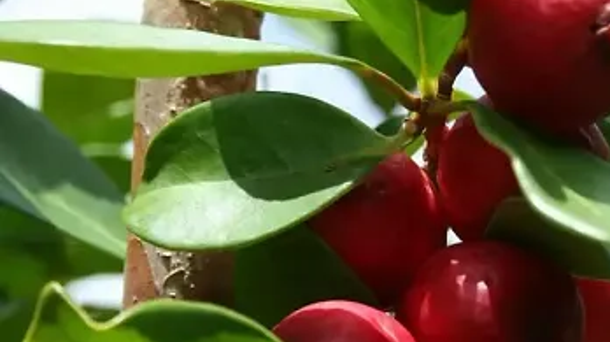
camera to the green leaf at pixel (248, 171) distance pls about 29.1 centimetres
